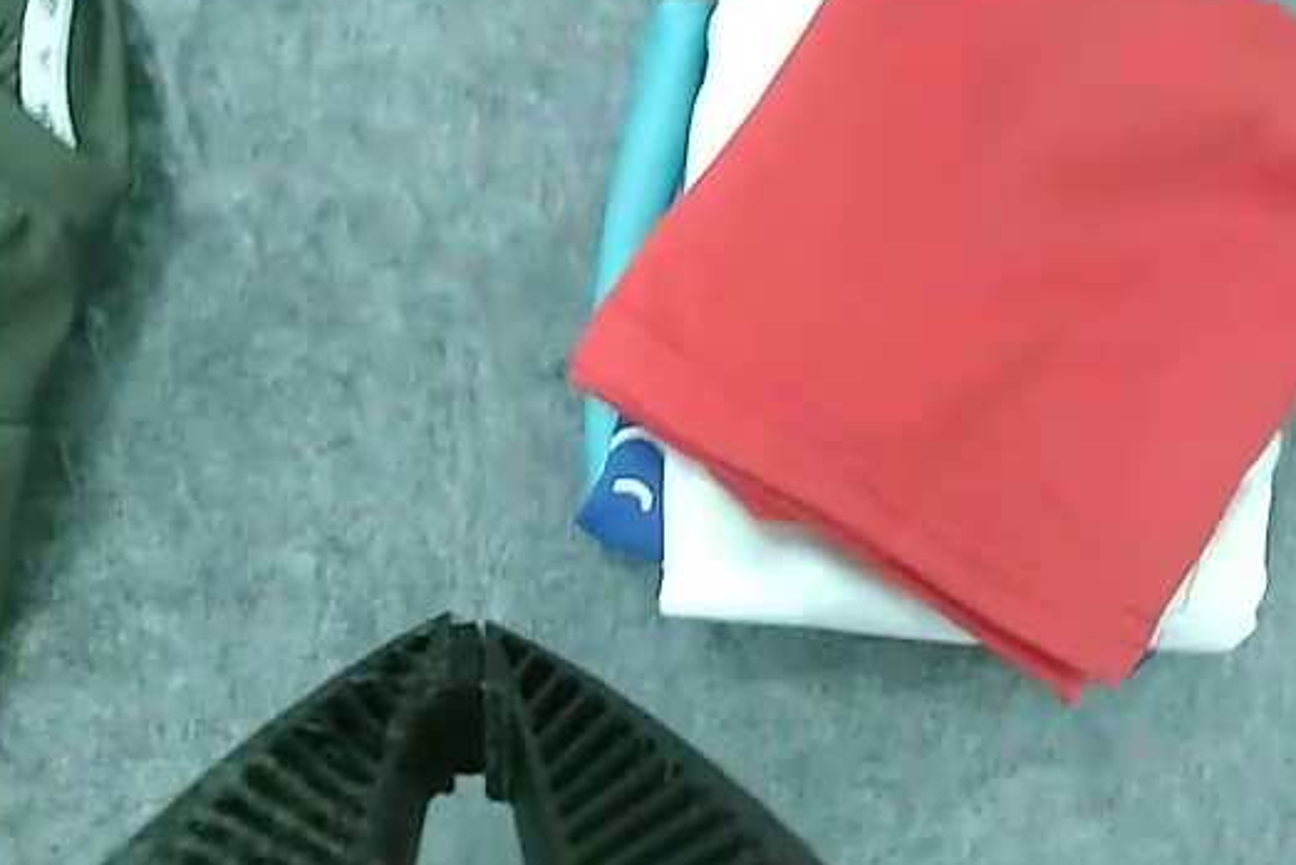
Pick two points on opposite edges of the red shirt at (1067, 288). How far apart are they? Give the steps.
Real size ≈ 14.0 cm
Endpoints: (766, 99), (1280, 422)
Size in the image = √((1280 − 766)² + (422 − 99)²) = 607 px
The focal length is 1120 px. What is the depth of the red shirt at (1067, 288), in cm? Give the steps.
Distance = focal length × real size / size in the image = 1120 × 14.0 / 607 = 25.8 cm
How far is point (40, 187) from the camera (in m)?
0.265
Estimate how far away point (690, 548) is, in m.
0.277
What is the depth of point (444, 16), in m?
0.309
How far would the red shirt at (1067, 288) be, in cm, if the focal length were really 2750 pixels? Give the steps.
Distance = focal length × real size / size in the image = 2750 × 14.0 / 607 = 63.4 cm
